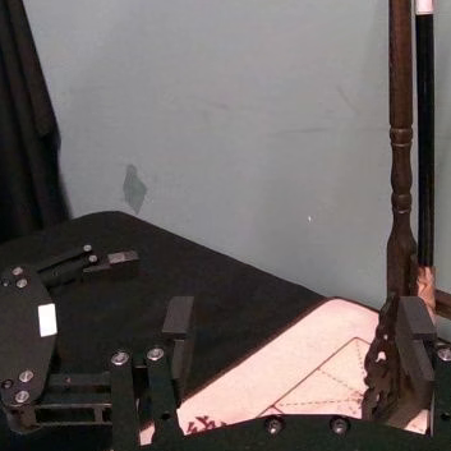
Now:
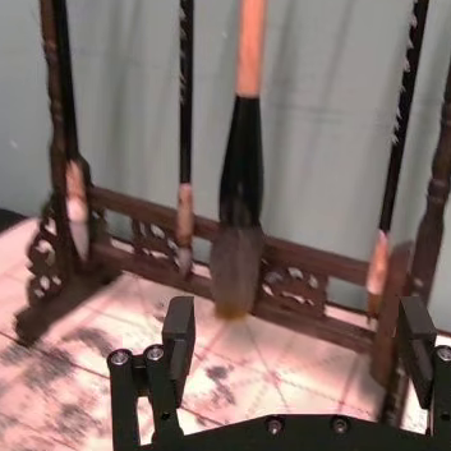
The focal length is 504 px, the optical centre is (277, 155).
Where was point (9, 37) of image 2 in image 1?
[312, 113]
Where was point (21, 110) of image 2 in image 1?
[321, 186]
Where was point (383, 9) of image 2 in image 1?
out of view
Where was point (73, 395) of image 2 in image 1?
out of view
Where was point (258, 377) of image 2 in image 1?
out of view
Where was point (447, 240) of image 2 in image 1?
out of view
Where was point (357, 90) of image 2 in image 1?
out of view
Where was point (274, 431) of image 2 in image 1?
on the gripper
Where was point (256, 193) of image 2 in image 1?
out of view
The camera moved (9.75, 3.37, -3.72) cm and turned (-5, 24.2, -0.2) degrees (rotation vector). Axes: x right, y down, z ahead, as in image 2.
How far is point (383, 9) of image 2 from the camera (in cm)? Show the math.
In image 1: out of view, so can't triangulate
Estimated depth ≈ 34.9 cm
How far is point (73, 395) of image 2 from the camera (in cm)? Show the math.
In image 1: out of view, so can't triangulate
Estimated depth ≈ 32.4 cm
